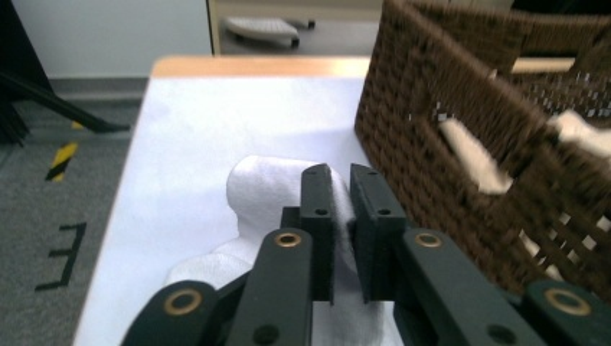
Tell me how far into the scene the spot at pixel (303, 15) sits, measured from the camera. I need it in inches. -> 53.8in
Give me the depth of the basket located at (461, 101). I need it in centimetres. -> 16.8cm
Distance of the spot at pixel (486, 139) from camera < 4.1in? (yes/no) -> no
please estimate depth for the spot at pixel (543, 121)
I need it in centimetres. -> 12.7cm
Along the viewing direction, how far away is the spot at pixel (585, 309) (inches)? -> 2.1in
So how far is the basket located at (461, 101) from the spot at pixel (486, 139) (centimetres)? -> 2.7cm
